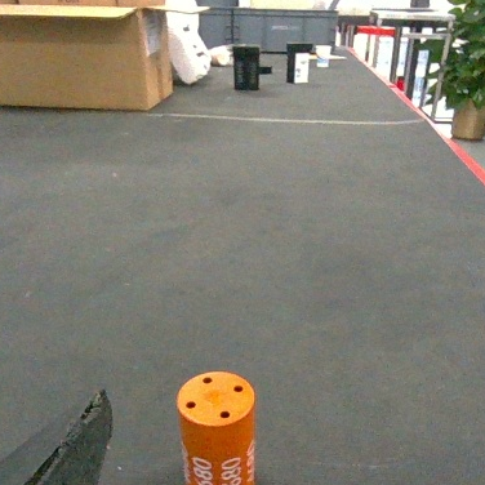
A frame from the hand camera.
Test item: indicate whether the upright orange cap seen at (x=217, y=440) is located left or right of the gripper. left
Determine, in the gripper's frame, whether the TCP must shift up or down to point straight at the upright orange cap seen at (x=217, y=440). down
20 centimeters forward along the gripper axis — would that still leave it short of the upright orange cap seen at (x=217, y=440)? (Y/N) N
